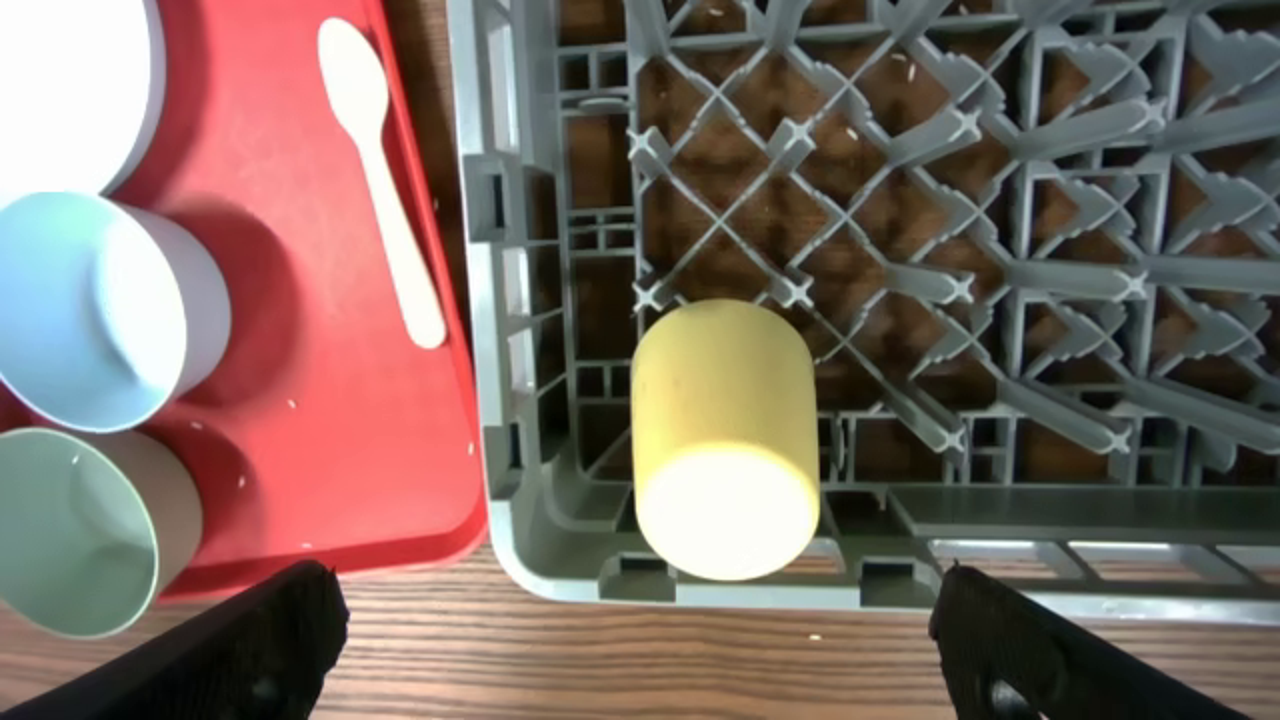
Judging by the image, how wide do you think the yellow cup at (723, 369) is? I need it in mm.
59 millimeters
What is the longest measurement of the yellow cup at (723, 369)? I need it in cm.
9 centimeters
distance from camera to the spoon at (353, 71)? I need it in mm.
307 millimeters
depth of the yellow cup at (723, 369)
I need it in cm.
21 centimeters
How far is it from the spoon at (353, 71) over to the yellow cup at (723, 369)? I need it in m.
0.24 meters
